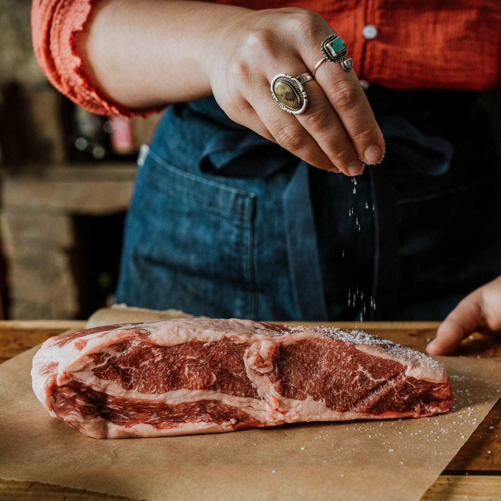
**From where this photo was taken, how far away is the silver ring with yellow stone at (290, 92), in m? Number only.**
0.549

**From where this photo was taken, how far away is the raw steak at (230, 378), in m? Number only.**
0.634

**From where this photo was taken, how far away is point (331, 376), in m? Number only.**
0.639

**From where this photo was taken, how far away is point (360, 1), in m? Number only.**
0.735

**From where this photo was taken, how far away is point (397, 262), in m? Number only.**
0.825

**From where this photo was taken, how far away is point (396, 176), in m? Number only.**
0.824

